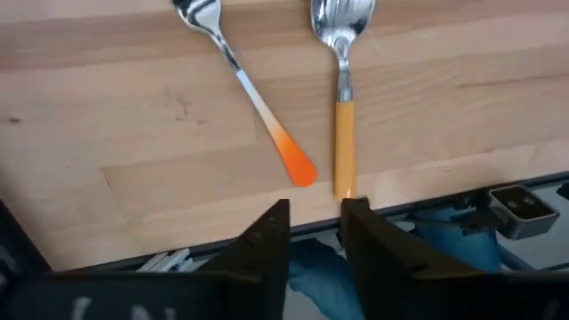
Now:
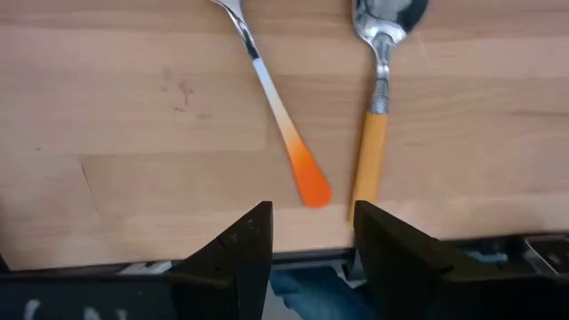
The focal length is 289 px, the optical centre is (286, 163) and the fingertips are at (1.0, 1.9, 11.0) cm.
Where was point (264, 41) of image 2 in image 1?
[243, 54]
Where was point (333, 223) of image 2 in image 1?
[322, 198]
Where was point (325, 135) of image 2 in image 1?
[304, 124]
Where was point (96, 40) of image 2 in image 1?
[102, 72]
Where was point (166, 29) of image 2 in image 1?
[161, 56]
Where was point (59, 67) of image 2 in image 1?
[73, 98]
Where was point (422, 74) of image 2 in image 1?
[377, 64]
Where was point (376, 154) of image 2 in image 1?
[349, 135]
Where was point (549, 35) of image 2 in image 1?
[475, 20]
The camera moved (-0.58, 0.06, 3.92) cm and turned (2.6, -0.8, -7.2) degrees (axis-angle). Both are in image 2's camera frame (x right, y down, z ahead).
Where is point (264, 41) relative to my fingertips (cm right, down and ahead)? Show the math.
Same point in image 1: (243, 54)
Lens distortion: small
Without the rotation = (243, 54) rotated by (-2.6, 0.8, 7.2) degrees = (261, 65)
Disparity in y = 65 - 41 = 24 px
Pixels from centre = 65 - 163 = -98 px
Depth = (focal length * move down - pixels from centre * move ahead) / disparity = (289 * 0.06 - (-98) * 3.92) / 24 = (17.34 - (-384.16)) / 24 = 401.5 / 24 = 16.7 cm
Right of the camera = (x - centre x) * depth / focal length = (264 - 286) * 16.7 / 289 = -1.3 cm
Down from the camera = (y - centre y) * depth / focal length = (41 - 163) * 16.7 / 289 = -7.0 cm
From the fingertips = (right, down, depth) - fingertips = (-1.3, -7.0, 16.7) - (1.0, 1.9, 11.0) = (-2.3, -8.9, 5.7) cm
Between the fingers? no
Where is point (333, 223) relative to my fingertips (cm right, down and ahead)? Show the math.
Same point in image 1: (322, 198)
Lens distortion: small
Without the rotation = (322, 198) rotated by (-2.6, 0.8, 7.2) degrees = (321, 216)
Disparity in x = 321 - 333 = -12 px
Pixels from centre = 321 - 286 = 35 px
Depth = (focal length * move right - pixels from centre * move ahead) / disparity = (289 * (-0.58) - 35 * 3.92) / (-12) = (-167.62 - 137.2) / (-12) = -304.82 / (-12) = 25.4 cm
Right of the camera = (x - centre x) * depth / focal length = (333 - 286) * 25.4 / 289 = 4.1 cm
Down from the camera = (y - centre y) * depth / focal length = (223 - 163) * 25.4 / 289 = 5.3 cm
From the fingertips = (right, down, depth) - fingertips = (4.1, 5.3, 25.4) - (1.0, 1.9, 11.0) = (3.1, 3.4, 14.4) cm
Between the fingers? no
